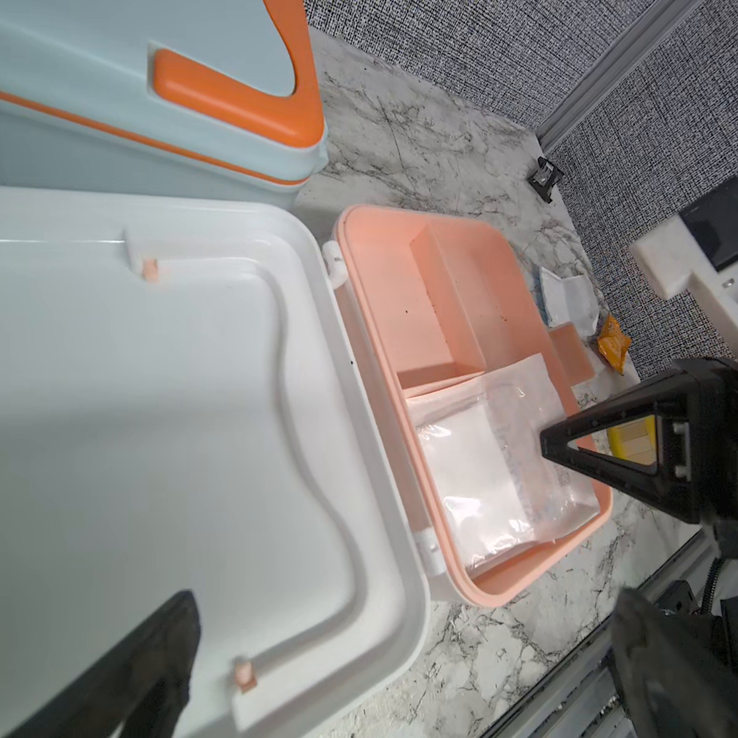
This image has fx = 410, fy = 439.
Q: by how far is the lid near 193,75 above or below the gripper axis in the wrist cam image
Report lengths in centimetres.
A: 11.6 up
Q: sideways offset the lid near 193,75 vs gripper
Report lengths in centimetres.
A: 8.6 left
Q: how far ahead along the gripper direction is the lid near 193,75
Report lengths in centimetres. Leave out the unit.
A: 14.7
